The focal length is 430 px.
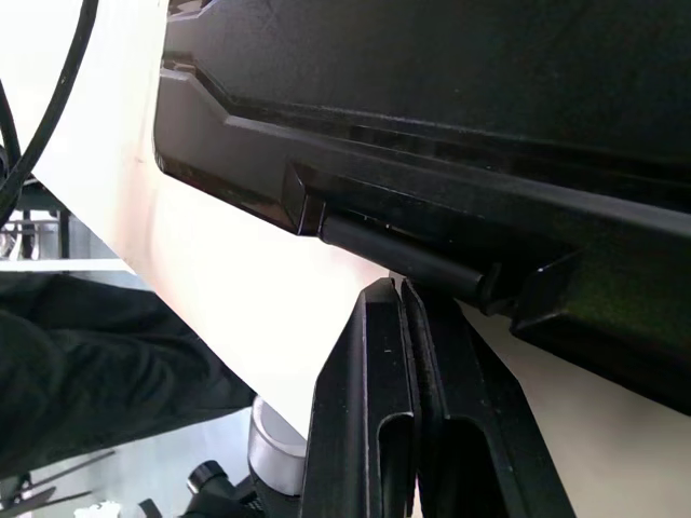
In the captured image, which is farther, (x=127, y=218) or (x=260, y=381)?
(x=127, y=218)

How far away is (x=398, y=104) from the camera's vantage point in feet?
0.234

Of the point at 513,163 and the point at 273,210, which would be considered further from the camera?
the point at 273,210

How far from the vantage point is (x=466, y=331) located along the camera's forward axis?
0.069 m

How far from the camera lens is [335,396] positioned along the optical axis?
0.200 feet

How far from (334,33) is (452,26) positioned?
0.95 inches

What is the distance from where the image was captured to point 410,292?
3.12 inches

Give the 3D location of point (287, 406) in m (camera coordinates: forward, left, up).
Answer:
(0.137, 0.017, -0.048)

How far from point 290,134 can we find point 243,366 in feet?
0.317

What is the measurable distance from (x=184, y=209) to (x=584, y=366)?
0.159 metres

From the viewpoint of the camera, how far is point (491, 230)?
62mm

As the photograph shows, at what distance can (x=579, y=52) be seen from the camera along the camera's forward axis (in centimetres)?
6.0

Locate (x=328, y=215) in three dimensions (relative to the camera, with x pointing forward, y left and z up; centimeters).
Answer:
(8.6, 0.2, 0.9)

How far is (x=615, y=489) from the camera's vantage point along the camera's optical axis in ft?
0.248

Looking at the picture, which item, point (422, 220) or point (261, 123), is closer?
point (422, 220)

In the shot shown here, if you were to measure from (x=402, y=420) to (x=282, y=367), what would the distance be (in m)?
0.087

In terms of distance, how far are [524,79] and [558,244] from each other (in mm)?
24

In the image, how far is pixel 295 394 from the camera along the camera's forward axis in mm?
134

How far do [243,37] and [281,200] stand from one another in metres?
0.040

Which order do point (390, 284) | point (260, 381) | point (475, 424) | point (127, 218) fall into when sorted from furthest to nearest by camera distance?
point (127, 218)
point (260, 381)
point (390, 284)
point (475, 424)

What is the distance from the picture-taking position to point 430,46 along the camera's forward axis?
0.068 m

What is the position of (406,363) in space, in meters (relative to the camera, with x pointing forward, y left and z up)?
(0.064, -0.010, -0.016)

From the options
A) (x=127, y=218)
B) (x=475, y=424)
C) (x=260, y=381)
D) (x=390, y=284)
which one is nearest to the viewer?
(x=475, y=424)
